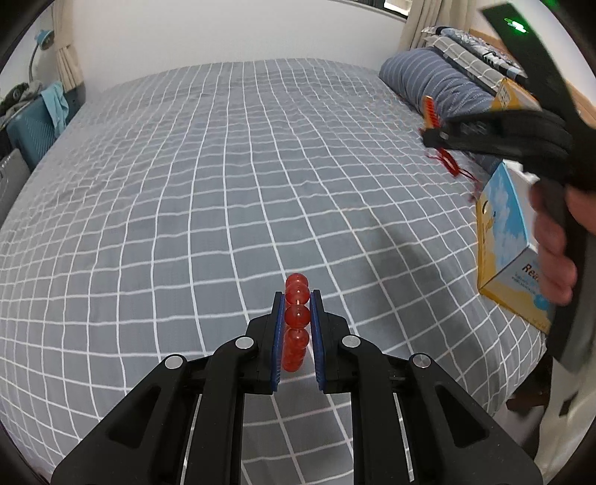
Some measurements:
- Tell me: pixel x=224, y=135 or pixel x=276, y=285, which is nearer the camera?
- Pixel x=276, y=285
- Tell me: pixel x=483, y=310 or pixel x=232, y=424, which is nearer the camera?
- Pixel x=232, y=424
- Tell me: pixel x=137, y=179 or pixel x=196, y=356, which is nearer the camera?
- Pixel x=196, y=356
